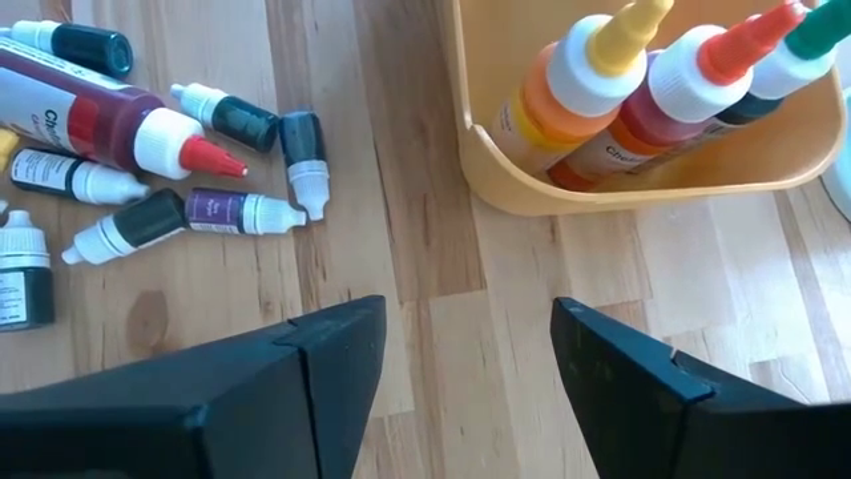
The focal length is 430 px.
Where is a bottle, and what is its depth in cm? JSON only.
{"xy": [104, 120], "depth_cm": 16.6}
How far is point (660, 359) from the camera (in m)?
0.071
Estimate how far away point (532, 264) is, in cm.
21.9
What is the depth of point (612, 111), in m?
0.141
